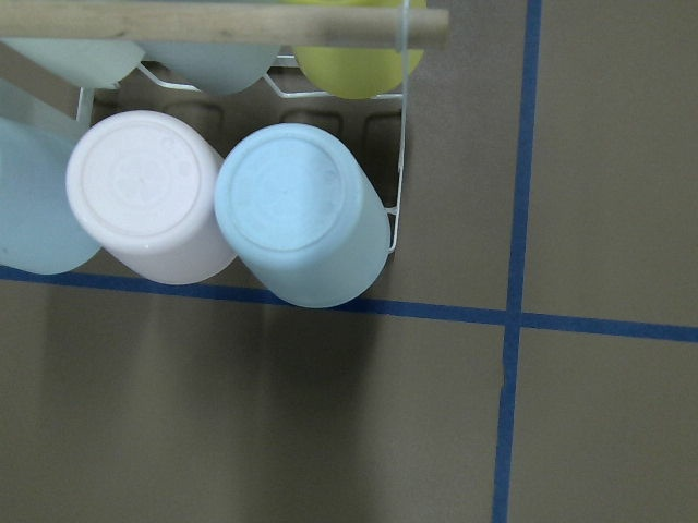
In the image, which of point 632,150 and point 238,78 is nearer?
point 238,78

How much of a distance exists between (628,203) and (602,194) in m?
0.018

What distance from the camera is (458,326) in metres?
0.335

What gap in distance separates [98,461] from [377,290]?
224 millimetres

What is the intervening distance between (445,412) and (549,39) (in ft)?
0.867

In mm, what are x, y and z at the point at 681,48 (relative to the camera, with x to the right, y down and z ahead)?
(225, -144, 341)

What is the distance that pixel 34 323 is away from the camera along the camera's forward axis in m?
0.356

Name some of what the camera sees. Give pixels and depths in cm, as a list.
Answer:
- pale blue cup [300, 213]: 18.5 cm
- pink cup [147, 195]: 19.2 cm

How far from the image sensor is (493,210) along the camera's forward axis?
0.340m

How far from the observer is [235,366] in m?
0.343

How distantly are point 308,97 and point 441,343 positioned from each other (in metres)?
0.194

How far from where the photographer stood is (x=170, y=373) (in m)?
0.346

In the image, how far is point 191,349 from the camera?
346mm

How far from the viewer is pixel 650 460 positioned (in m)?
0.318

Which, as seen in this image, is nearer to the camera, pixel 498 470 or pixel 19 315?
pixel 498 470

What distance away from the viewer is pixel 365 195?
0.192 meters

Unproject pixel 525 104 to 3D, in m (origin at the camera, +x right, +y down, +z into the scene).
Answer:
(0.120, -0.107, 0.346)
